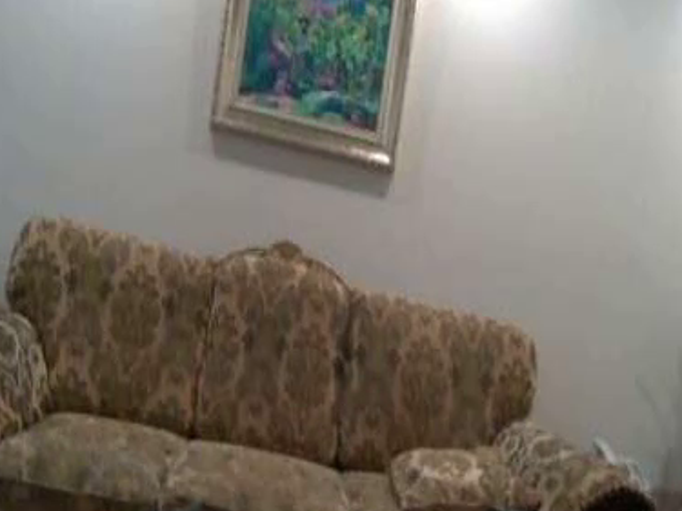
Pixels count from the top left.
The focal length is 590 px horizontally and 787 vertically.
(1) Nearer to camera: pixel (606,248), or pixel (491,400)?
(1) pixel (491,400) (2) pixel (606,248)
Solution: 1
(2) How far is pixel (140,195) from where the picture was taken?
(1) 3.61m (2) 2.47m (3) 1.69m (4) 1.16m
Solution: 2
(3) How far away does pixel (286,431) sit from the point where this was shot?
(1) 2.15m (2) 1.22m
Solution: 1
(4) Where along the depth axis is pixel (179,170), counting from the camera?
(1) 4.05m (2) 2.50m (3) 1.54m
Solution: 2
